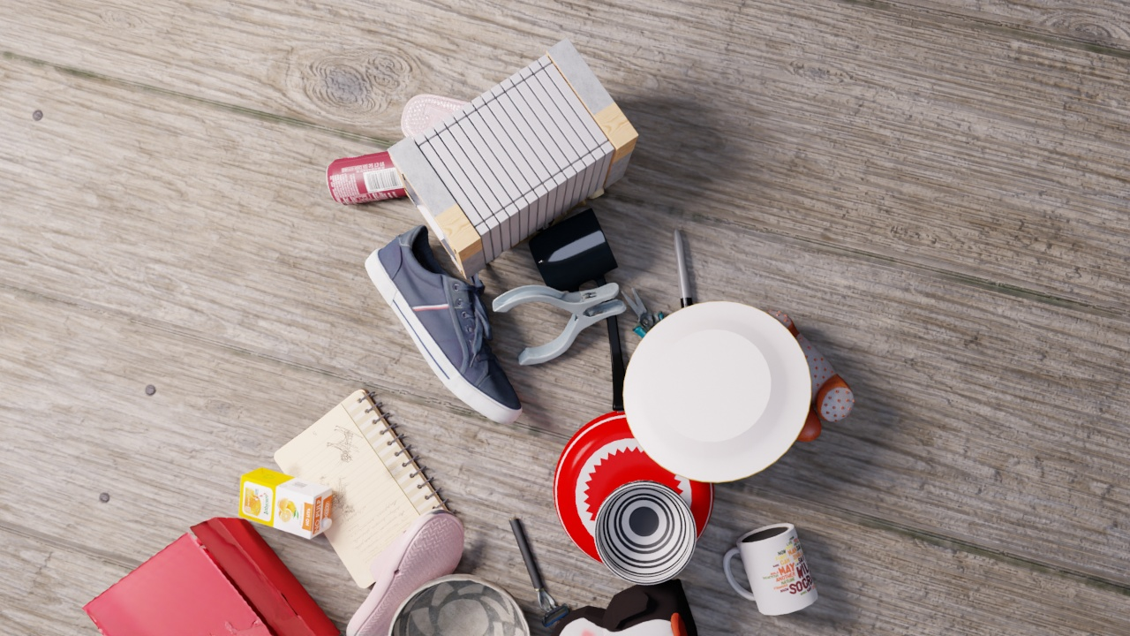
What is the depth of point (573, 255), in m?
1.02
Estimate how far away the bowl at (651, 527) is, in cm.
98.1
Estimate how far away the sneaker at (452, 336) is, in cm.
105.7
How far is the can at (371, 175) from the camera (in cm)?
110.1
